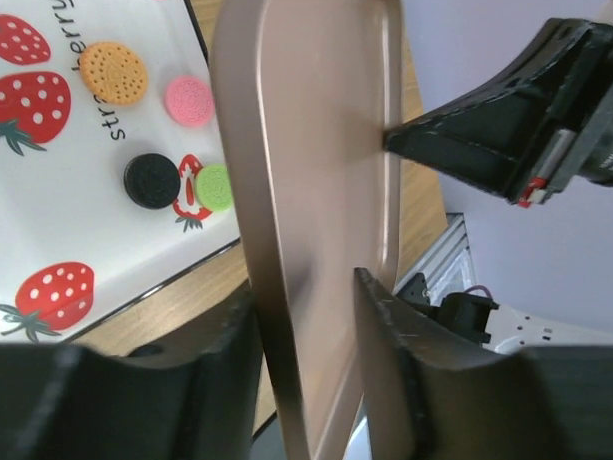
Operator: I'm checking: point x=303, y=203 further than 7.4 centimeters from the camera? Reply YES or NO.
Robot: YES
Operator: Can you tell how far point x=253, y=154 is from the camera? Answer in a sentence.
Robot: From where the picture was taken, point x=253, y=154 is about 9.4 centimeters away.
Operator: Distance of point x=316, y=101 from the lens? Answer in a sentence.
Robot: From the look of it, point x=316, y=101 is 15.6 centimeters from the camera.
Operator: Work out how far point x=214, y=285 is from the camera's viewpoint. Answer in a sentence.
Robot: From the look of it, point x=214, y=285 is 38.3 centimeters from the camera.
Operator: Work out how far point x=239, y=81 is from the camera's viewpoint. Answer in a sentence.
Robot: From the lens, point x=239, y=81 is about 8.7 centimeters away.
